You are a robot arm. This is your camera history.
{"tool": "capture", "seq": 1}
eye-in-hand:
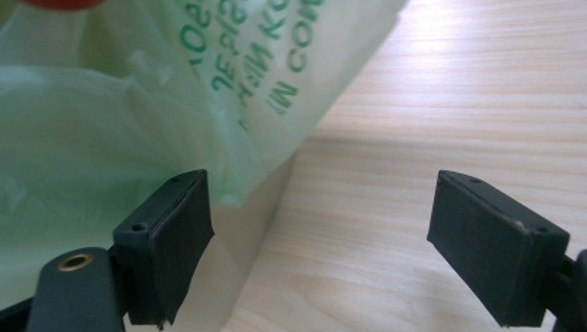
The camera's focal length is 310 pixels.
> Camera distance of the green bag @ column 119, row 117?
0.074 meters
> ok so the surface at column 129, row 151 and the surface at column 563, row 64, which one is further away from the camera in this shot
the surface at column 563, row 64
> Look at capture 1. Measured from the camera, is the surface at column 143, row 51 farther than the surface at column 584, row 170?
no
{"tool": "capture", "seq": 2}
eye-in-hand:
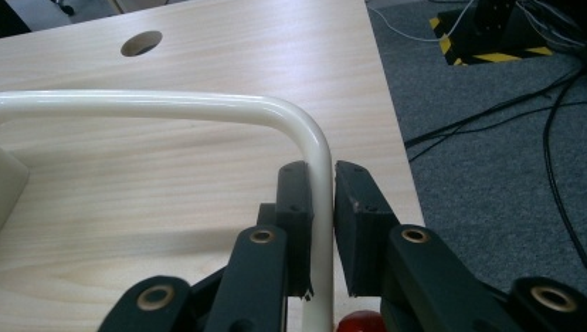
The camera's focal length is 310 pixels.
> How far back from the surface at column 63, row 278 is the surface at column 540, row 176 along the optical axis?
0.683 meters
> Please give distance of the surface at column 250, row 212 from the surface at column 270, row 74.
0.135 meters
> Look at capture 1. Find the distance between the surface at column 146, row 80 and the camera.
0.078 meters
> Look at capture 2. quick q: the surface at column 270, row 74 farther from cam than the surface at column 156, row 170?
yes
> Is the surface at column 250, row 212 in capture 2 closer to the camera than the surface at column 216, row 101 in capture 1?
no
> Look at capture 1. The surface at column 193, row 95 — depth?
0.088 meters
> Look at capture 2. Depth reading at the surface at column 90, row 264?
0.194 meters
